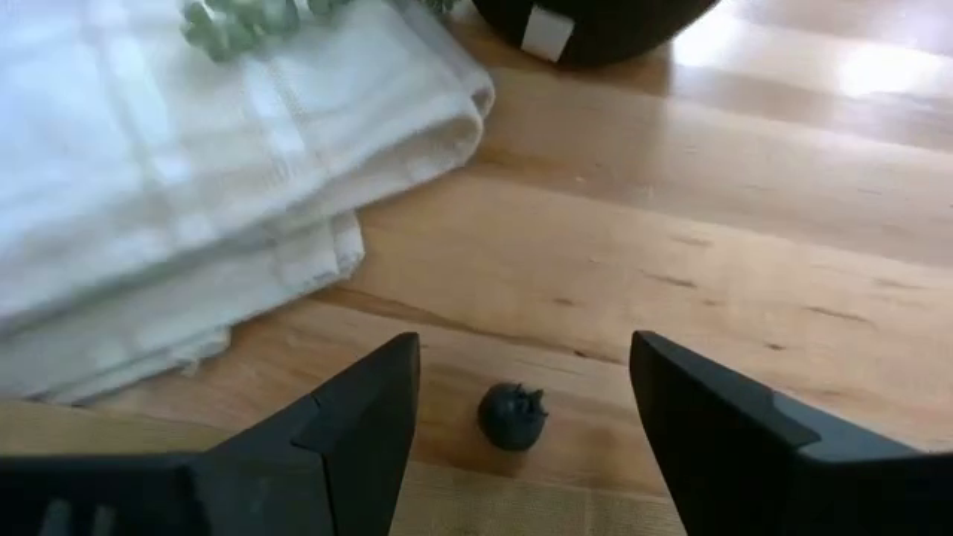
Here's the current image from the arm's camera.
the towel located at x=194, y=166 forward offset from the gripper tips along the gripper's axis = 18 mm
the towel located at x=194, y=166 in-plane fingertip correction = 79 mm to the left, 38 mm up
